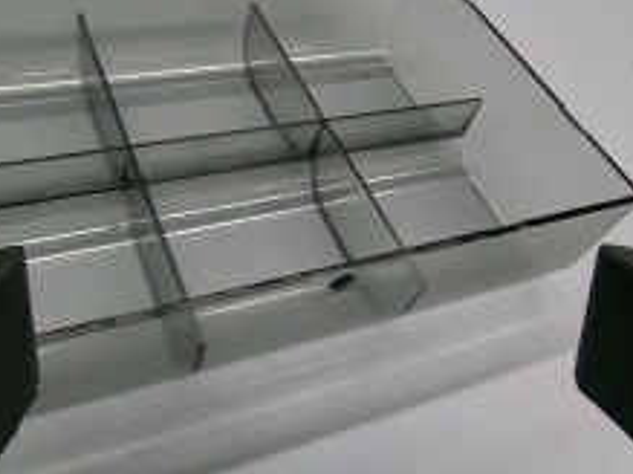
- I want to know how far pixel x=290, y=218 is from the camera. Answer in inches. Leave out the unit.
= 8
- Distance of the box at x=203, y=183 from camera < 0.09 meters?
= no
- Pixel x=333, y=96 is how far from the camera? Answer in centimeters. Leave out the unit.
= 24
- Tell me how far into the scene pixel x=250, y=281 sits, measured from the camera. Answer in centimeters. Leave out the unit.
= 18
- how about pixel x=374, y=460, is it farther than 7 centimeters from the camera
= yes
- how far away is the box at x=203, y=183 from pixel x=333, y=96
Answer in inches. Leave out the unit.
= 3
